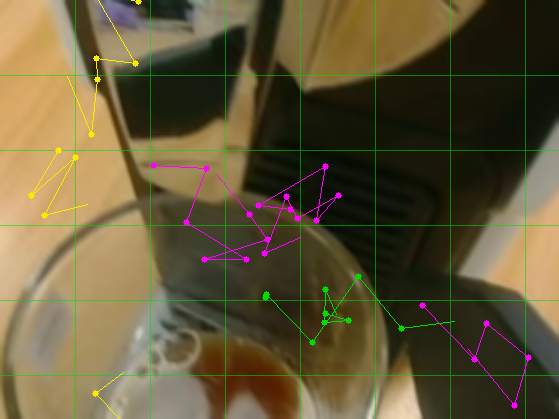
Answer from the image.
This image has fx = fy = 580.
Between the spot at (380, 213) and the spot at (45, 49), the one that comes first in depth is the spot at (380, 213).
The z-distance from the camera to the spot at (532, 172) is 4 inches.
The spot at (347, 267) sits 4 inches from the camera.
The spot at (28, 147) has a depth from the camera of 11 inches.
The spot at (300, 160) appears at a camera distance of 5 inches.
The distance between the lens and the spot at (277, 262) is 5 inches.
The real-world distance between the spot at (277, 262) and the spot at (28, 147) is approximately 8 inches.
